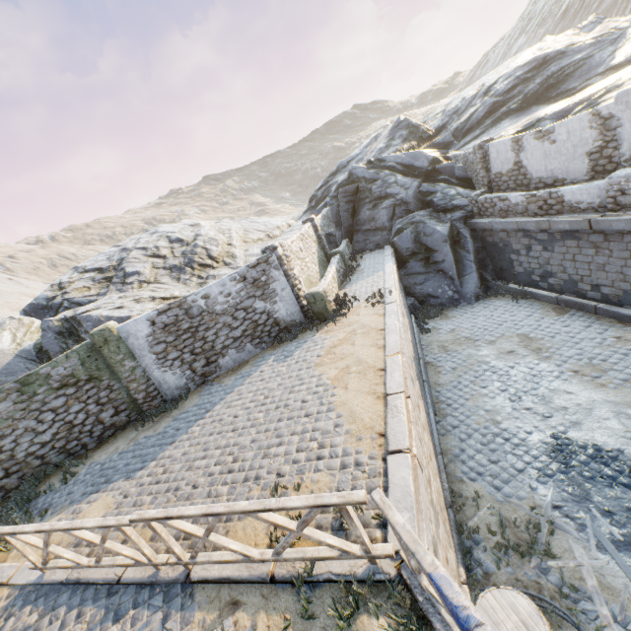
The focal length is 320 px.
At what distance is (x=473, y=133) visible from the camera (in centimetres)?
2128

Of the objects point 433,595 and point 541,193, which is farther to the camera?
point 541,193

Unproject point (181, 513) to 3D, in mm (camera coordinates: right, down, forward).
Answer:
(-1748, 2587, 4129)

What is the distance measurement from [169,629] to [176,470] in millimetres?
3288

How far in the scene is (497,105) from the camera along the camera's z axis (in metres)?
21.1

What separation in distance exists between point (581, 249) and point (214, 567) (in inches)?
541

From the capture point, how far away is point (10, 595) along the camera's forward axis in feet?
19.1

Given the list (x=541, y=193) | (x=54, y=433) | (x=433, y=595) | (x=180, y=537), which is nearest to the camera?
(x=433, y=595)

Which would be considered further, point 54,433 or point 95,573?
point 54,433

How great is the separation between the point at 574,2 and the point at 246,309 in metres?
116

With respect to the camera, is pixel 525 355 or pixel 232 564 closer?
pixel 232 564

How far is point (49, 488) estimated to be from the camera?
28.3 feet

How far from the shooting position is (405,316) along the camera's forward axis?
1208 centimetres

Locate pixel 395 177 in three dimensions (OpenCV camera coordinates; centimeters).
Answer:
(448, -767, 1759)

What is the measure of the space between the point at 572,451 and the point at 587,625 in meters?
3.38

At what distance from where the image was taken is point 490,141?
1427 centimetres

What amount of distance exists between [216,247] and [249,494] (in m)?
15.0

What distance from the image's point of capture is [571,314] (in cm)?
1152

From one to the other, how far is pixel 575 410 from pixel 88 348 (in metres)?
13.7

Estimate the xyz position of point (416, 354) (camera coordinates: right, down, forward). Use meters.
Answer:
(3.72, 1.43, 11.61)

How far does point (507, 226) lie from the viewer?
13430 mm

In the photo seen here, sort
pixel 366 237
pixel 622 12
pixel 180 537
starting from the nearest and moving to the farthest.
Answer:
1. pixel 180 537
2. pixel 366 237
3. pixel 622 12

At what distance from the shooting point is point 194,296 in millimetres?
10336
